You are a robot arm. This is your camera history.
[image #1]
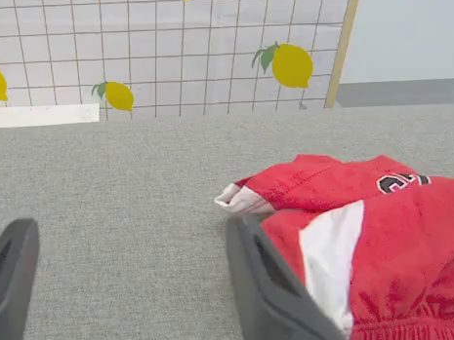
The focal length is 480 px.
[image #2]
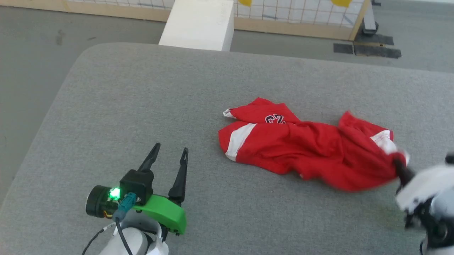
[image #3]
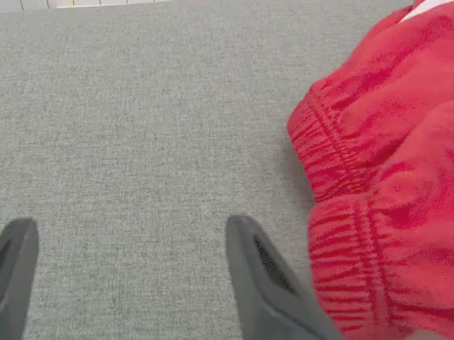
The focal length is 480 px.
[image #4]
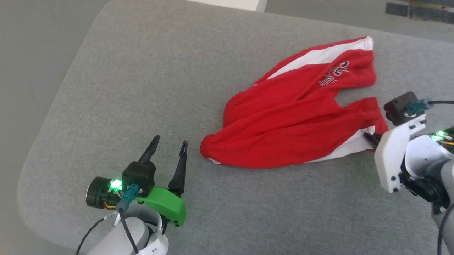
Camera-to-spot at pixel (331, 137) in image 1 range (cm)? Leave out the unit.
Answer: 41.4
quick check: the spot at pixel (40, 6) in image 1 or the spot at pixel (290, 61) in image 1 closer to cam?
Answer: spot at pixel (40, 6) in image 1
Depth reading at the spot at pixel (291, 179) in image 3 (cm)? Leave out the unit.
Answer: 22.2
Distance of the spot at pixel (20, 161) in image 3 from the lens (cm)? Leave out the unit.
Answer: 22.2
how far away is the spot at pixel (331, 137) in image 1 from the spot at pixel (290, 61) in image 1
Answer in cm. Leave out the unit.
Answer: 58.7
